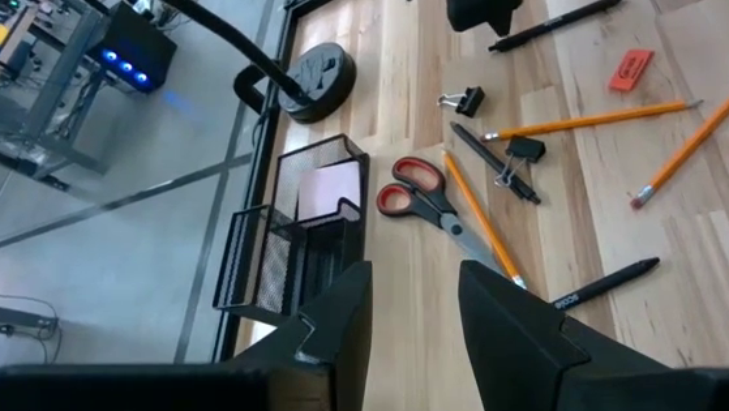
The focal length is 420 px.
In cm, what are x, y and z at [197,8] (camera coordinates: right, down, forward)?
(-20.5, -24.2, 52.9)

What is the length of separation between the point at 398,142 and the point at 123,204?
2864 millimetres

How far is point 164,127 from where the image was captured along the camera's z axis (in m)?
3.037

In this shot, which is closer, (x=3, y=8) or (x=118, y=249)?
(x=118, y=249)

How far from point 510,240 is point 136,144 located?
337.6 centimetres

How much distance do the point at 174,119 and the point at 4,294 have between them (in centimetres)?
186.5

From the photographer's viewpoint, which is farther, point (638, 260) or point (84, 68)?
point (84, 68)

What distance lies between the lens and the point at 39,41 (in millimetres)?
3416

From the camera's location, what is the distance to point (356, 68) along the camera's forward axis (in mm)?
626

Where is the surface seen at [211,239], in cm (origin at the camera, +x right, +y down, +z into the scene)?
(-76.3, 17.1, 215.6)

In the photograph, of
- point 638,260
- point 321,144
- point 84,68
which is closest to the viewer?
point 638,260

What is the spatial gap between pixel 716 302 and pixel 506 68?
30.4 centimetres

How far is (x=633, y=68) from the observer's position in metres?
0.381

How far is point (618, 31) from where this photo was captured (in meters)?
0.412

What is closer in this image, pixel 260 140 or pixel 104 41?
pixel 260 140

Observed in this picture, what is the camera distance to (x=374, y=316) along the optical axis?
1.416 feet

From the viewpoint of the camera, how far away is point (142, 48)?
3.376m

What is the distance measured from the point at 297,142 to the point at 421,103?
202mm

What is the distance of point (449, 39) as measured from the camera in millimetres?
543

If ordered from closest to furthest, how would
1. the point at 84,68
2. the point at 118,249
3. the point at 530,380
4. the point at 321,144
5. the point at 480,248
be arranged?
1. the point at 530,380
2. the point at 480,248
3. the point at 321,144
4. the point at 118,249
5. the point at 84,68

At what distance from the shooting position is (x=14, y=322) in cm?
247.9

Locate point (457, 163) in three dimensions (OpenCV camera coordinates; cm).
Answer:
(10.1, -4.5, 45.4)

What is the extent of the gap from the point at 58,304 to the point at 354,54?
296.3 centimetres
